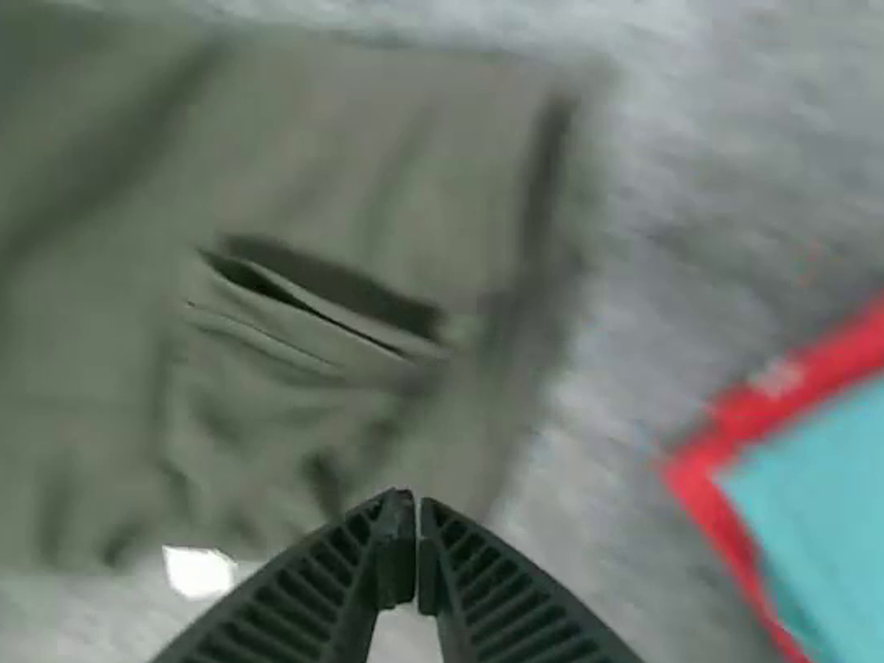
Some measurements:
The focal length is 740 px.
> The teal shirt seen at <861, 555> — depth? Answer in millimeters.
182mm
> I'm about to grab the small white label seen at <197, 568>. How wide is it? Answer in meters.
0.021m
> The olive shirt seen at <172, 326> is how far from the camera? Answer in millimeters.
218mm
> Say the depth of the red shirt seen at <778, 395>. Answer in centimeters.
20.5cm
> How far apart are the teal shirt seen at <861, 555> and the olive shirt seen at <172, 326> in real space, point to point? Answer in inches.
7.7in
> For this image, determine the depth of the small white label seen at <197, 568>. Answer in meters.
0.235m
